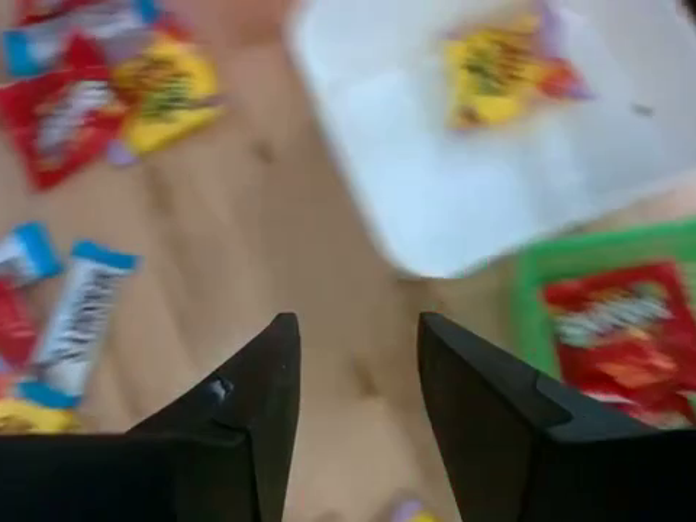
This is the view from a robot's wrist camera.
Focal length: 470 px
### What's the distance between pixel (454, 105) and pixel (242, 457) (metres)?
about 0.252 metres

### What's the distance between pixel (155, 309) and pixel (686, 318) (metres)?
about 0.277 metres

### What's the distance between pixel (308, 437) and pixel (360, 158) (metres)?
about 0.158 metres

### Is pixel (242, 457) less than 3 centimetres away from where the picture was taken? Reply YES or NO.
NO

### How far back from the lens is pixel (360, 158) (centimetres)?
about 27.3 centimetres

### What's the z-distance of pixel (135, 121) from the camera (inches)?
about 10.5 inches

